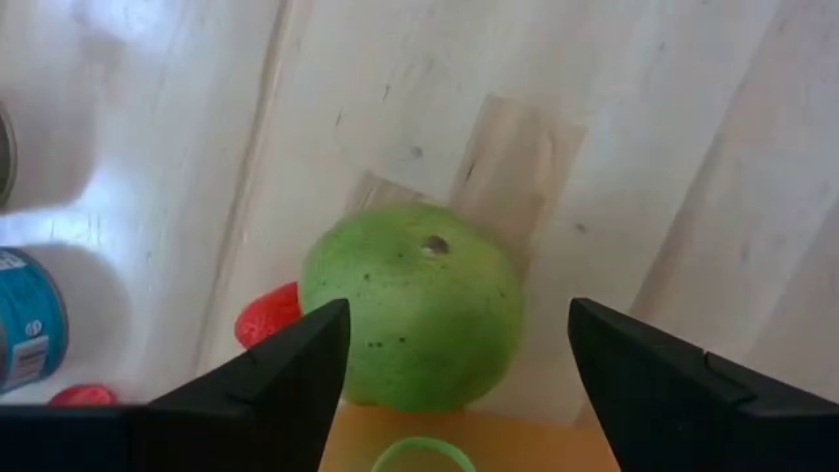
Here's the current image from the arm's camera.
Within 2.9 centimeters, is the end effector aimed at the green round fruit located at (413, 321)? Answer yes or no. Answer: Yes
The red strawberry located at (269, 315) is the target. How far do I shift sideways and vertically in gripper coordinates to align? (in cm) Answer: Left by 7.6 centimeters, down by 3.7 centimeters
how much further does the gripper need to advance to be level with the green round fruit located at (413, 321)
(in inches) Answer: Approximately 0.4 inches
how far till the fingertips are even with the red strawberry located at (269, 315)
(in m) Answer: Approximately 0.064 meters
